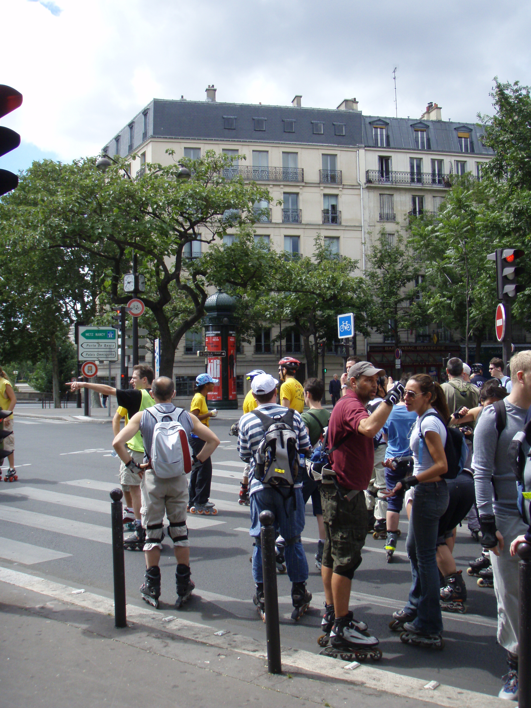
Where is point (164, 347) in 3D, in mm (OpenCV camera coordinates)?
(-3668, -229, 21984)

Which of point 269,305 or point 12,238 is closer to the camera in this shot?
point 12,238

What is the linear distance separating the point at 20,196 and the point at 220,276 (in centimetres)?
1812

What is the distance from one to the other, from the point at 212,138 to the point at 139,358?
52.6 feet

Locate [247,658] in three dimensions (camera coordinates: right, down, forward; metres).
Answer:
(-0.11, 1.85, 3.70)

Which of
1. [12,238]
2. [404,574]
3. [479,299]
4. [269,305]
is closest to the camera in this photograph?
[404,574]

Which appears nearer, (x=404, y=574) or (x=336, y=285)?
(x=404, y=574)

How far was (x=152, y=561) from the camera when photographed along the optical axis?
470 centimetres

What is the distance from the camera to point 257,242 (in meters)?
24.4

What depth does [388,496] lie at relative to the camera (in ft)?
17.4

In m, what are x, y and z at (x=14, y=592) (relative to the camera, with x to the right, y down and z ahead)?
(-2.02, 1.92, 4.89)

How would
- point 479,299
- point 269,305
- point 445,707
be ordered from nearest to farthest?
point 445,707 < point 479,299 < point 269,305

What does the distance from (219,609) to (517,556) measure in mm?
2384

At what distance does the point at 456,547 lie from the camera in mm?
6328

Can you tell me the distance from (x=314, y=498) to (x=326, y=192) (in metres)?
39.5

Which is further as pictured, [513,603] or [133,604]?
[133,604]

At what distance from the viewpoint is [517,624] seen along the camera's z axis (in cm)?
336

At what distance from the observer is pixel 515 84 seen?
76.6ft

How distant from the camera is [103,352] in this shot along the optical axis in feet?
71.6

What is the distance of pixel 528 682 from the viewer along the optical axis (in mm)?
2682

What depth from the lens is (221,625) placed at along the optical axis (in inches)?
171

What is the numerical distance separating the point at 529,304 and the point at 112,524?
77.2 ft

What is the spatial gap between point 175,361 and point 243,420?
125 ft
